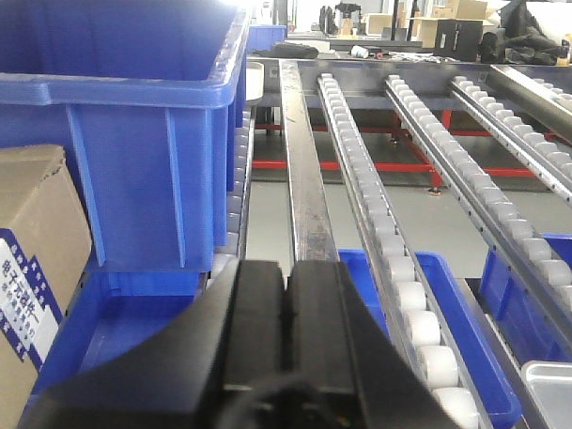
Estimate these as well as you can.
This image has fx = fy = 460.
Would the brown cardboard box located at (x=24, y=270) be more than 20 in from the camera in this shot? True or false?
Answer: False.
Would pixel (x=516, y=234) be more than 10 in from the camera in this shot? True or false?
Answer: True.
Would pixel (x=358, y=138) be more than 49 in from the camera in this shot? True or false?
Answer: False.
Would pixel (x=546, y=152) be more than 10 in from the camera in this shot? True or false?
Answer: True.
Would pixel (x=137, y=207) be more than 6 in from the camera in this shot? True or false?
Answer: True.
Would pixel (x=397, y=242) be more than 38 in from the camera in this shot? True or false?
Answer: False.
